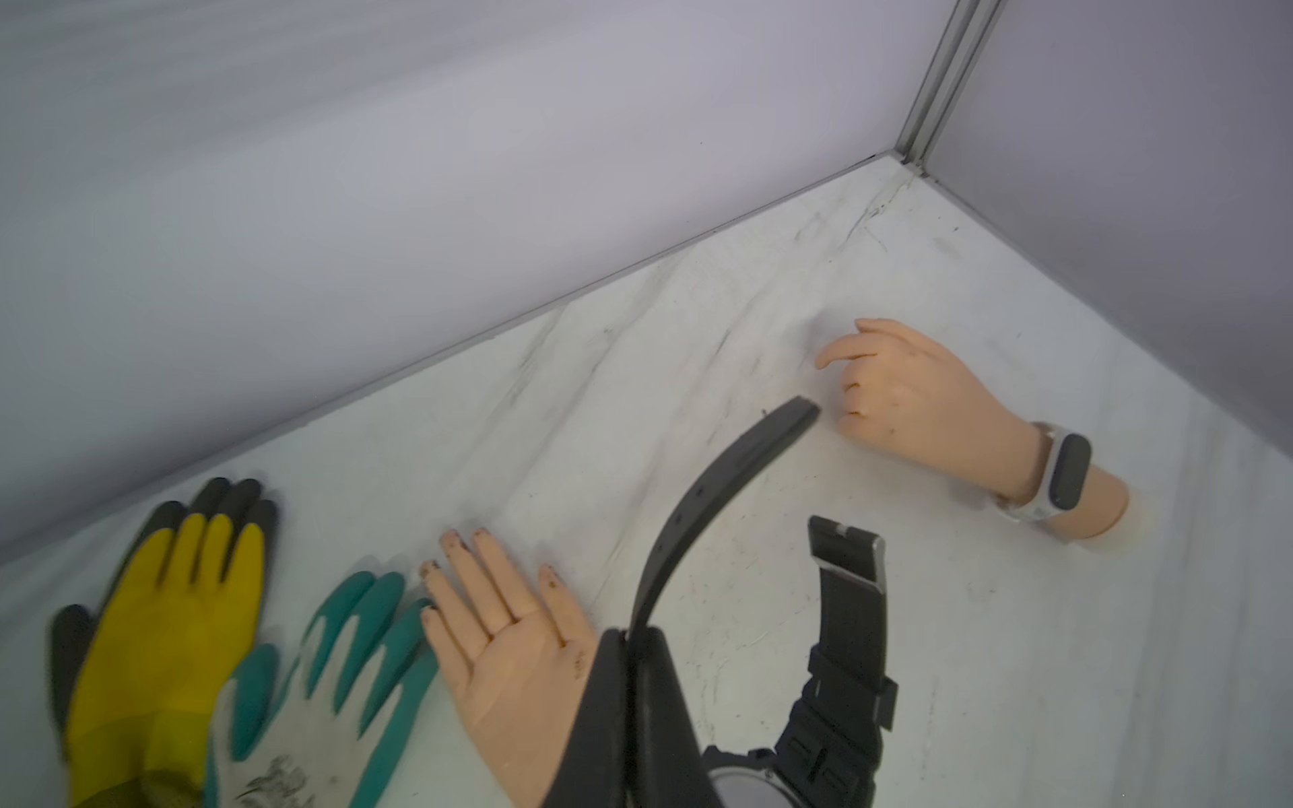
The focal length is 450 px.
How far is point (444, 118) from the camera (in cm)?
30.7
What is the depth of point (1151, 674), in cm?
28.1
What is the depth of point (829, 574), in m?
0.135
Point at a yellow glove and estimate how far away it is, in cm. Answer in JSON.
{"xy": [141, 668], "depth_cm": 29.0}
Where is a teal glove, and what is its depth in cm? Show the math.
Pixel: (316, 753)
Opposite edges: (221, 690), (426, 690)
Apparent span = 426 - 221 = 205 px
Actual span ≈ 12.4 cm
Distance from the camera = focal length × actual span / apparent span = 450 × 12.4 / 205 = 27.2 cm
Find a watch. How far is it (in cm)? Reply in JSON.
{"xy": [1057, 497], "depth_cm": 27.5}
